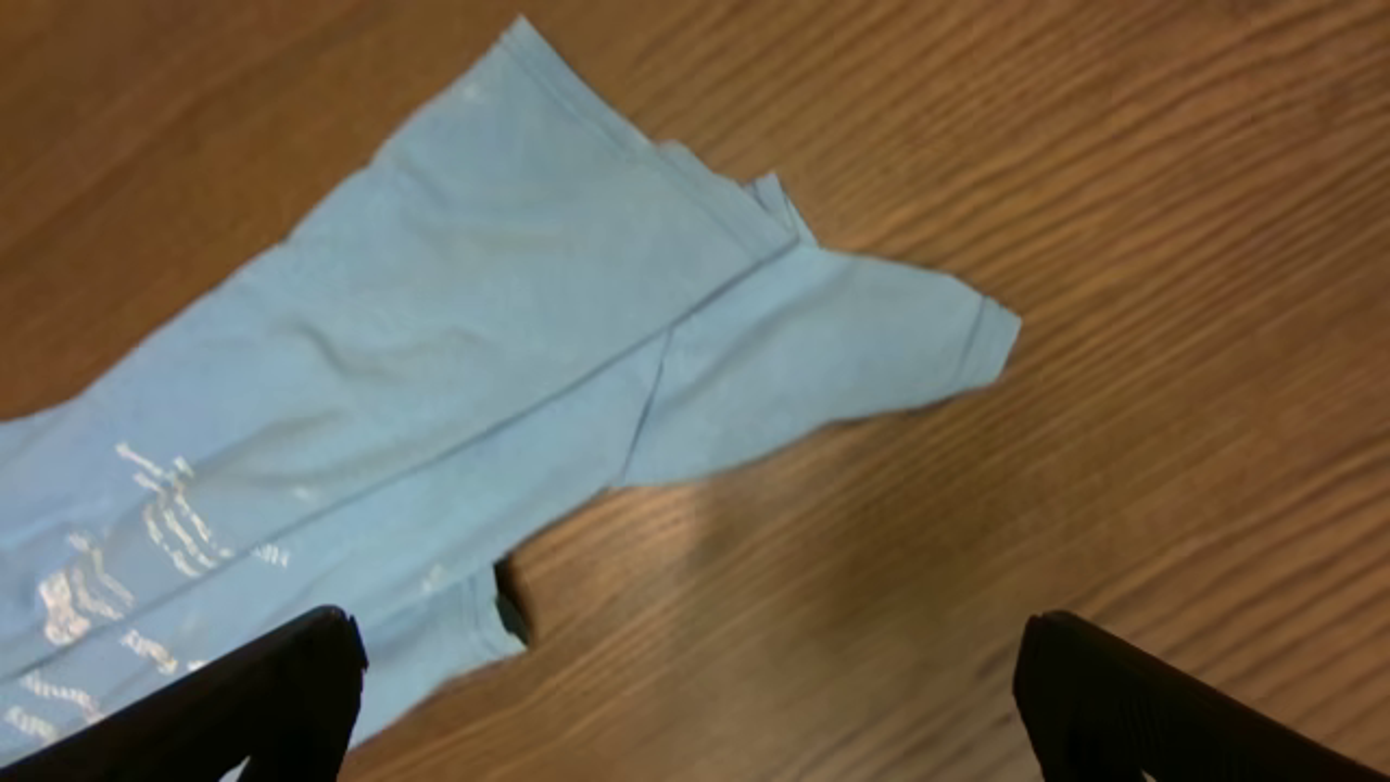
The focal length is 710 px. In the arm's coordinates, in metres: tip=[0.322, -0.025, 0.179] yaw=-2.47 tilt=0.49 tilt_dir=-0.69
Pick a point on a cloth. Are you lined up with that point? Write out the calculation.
Cloth: pixel (552, 322)
Where the gripper would land: (744, 500)
Offset right in the image ≈ -0.081 m
Offset up in the image ≈ 0.073 m
Image right, in the arm's axes = (cos(yaw), sin(yaw)) = (cos(-2.47), sin(-2.47)) = (-0.783, -0.622)
Image up, in the arm's axes = (-sin(yaw), cos(yaw)) = (0.622, -0.783)
Move = offset right × image right + offset up × image up = -0.081 × (-0.783, -0.622) + 0.073 × (0.622, -0.783) = (0.109, -0.007) m
Goal = tip + move = (0.322, -0.025) + (0.109, -0.007) = (0.431, -0.032) m
Length of the move = √(0.109² + (-0.007)²) = 0.109 m
Lined up (within 0.02 m)? 0.109 ≥ 0.02, so no
